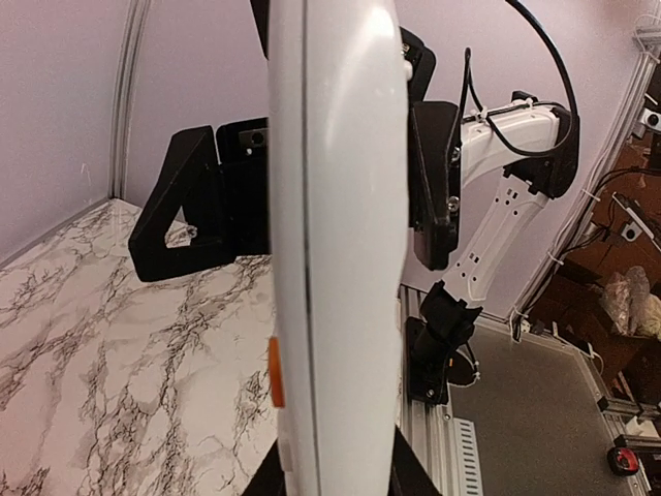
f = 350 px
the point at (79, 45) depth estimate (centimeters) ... 45.3
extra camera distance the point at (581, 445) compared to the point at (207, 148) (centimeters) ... 33.0
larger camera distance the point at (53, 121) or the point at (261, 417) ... point at (53, 121)
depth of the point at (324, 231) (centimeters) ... 4.8
